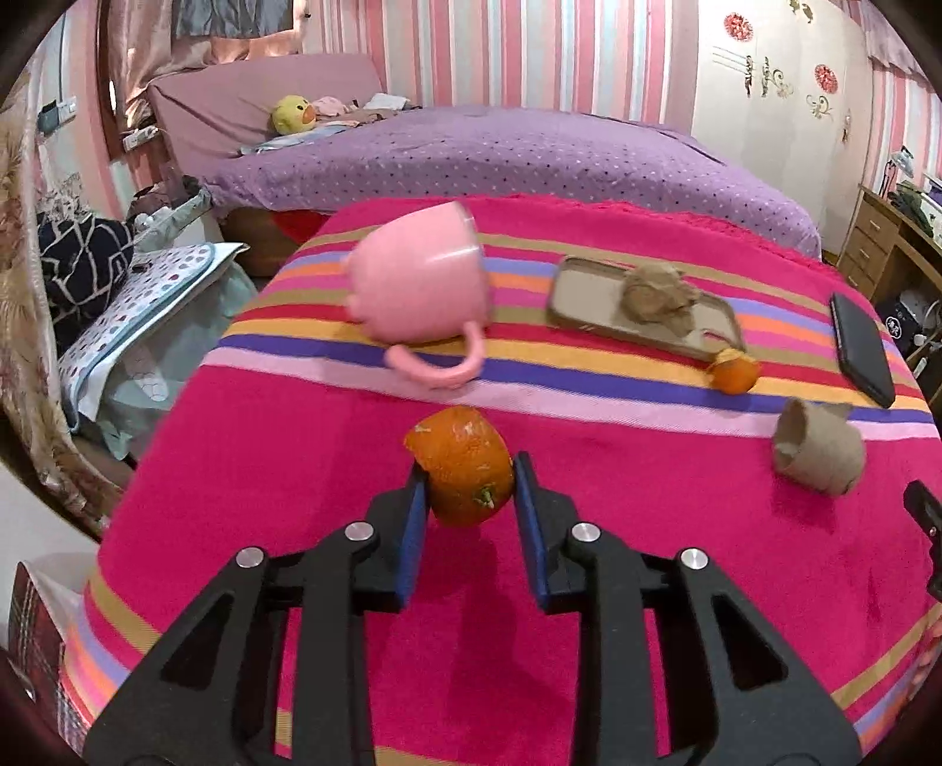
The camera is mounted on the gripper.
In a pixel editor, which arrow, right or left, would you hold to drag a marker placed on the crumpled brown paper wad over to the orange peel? left
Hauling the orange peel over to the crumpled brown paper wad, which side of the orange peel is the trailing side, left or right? left
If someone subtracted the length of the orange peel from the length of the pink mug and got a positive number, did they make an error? no
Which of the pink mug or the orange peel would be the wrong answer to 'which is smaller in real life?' the pink mug
